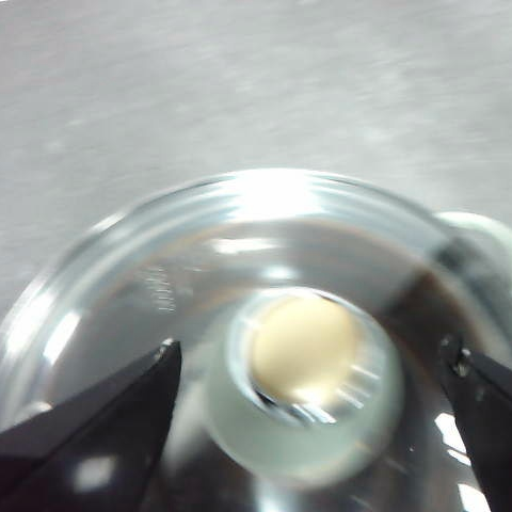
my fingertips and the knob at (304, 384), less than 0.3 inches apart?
no
